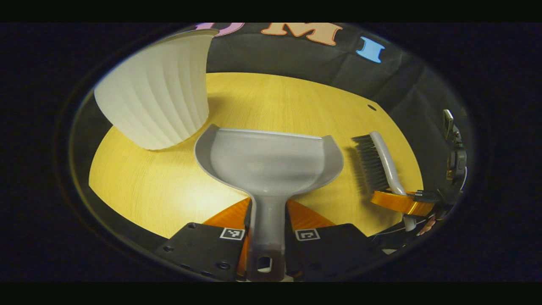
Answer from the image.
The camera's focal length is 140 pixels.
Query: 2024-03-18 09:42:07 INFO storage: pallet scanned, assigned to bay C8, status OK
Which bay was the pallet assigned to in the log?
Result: Bay C8
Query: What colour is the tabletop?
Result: The tabletop is a yellowish light wood colour.
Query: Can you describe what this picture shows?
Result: A fisheye view shows a gripper holding a grey dustpan over a light wooden table, with a white ribbed container on the left and a brush held by another gripper on the right.
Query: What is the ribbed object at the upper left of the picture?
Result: It is a white container that looks like a bin or a large vase.
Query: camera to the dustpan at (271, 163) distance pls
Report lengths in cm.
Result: 16.5
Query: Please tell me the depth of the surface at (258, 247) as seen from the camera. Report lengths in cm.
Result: 7.9
